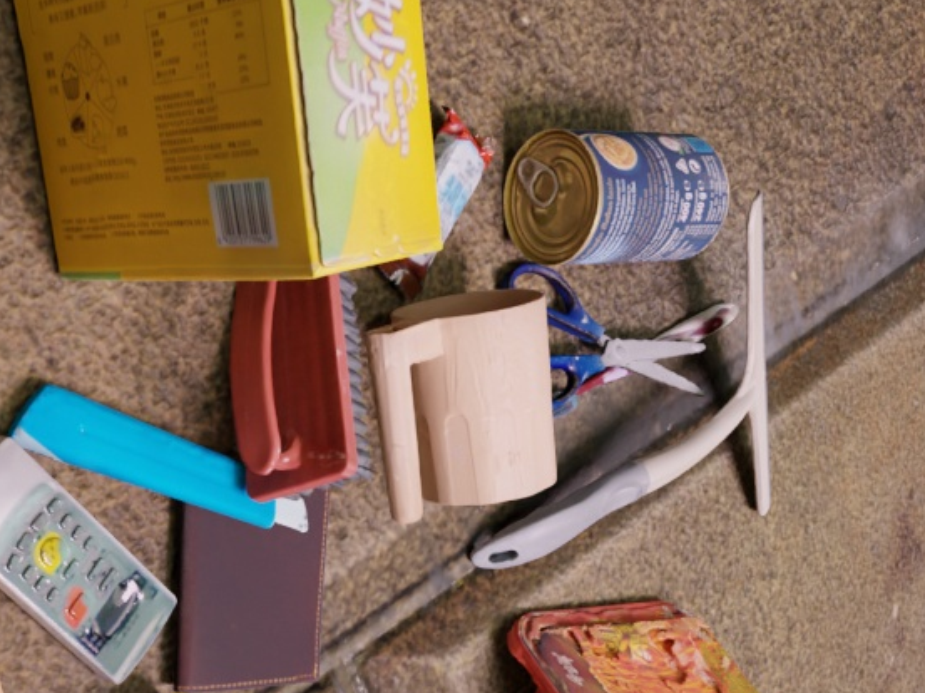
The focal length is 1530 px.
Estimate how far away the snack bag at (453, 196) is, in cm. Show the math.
Edges: (467, 125), (402, 299)
Actual size ~ 10.2 cm
Apparent size = sqrt((467 - 402)**2 + (299 - 125)**2) = 186 px
Distance from the camera = focal length * actual size / apparent size = 1530 * 10.2 / 186 = 83.9 cm
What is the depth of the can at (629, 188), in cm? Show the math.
Edges: (503, 196), (728, 196)
Actual size ~ 13.0 cm
Apparent size = 728 - 503 = 225 px
Distance from the camera = focal length * actual size / apparent size = 1530 * 13.0 / 225 = 88.4 cm
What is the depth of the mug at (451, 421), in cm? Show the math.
Edges: (461, 293), (461, 505)
Actual size ~ 11.5 cm
Apparent size = 505 - 293 = 212 px
Distance from the camera = focal length * actual size / apparent size = 1530 * 11.5 / 212 = 83.0 cm
